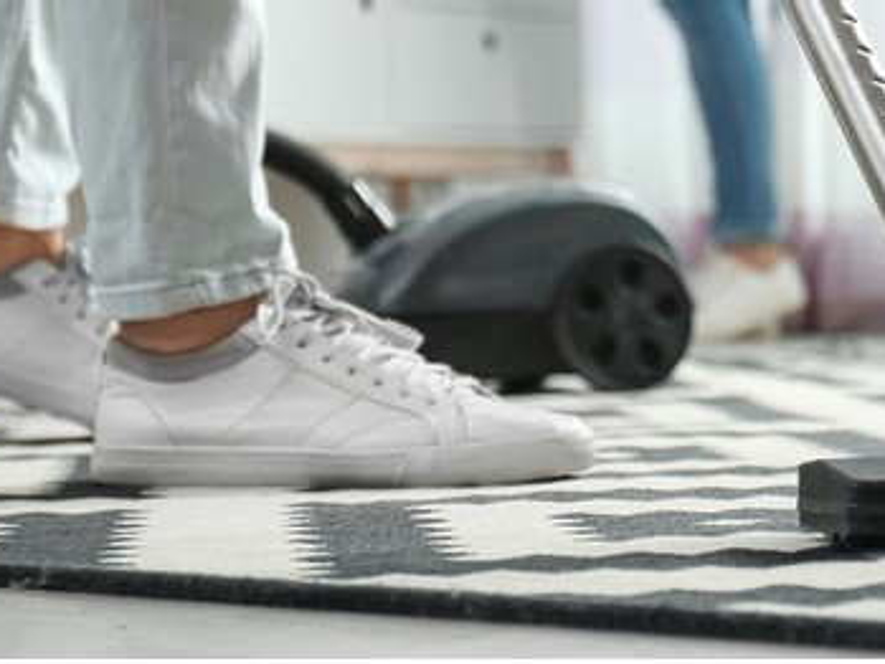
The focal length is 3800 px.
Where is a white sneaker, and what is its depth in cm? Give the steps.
Pixel: (320, 409)
Opposite edges: (102, 399), (589, 429)
Span in the image = √((589 − 102)² + (429 − 399)²) = 488 px
Actual span ≈ 28.4 cm
Distance = focal length × actual span / span in the image = 3800 × 28.4 / 488 = 221.1 cm
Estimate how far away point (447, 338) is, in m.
2.971
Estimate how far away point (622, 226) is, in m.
3.018
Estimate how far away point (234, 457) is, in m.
2.218
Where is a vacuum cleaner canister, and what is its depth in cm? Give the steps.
Pixel: (510, 274)
Opposite edges: (267, 168), (688, 330)
Span in the image = √((688 − 267)² + (330 − 168)²) = 451 px
Actual span ≈ 35.5 cm
Distance = focal length × actual span / span in the image = 3800 × 35.5 / 451 = 299.1 cm
